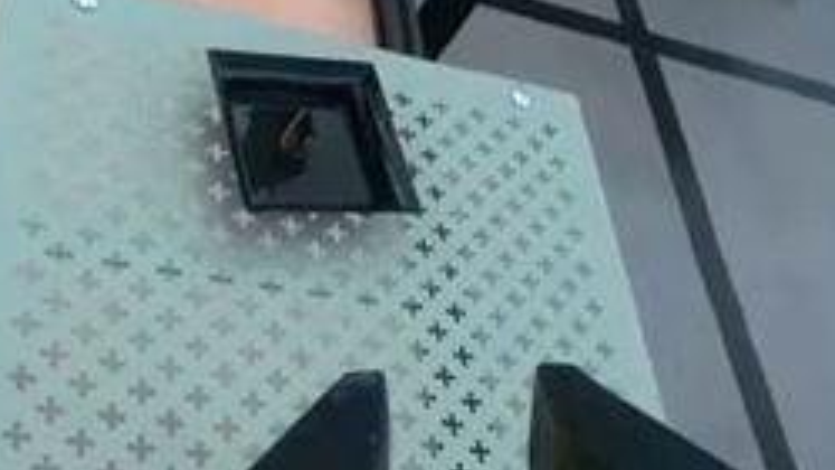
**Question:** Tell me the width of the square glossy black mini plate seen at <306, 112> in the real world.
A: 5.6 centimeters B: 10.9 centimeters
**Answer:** A

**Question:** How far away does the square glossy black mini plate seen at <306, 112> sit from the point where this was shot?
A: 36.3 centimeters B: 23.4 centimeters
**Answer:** A

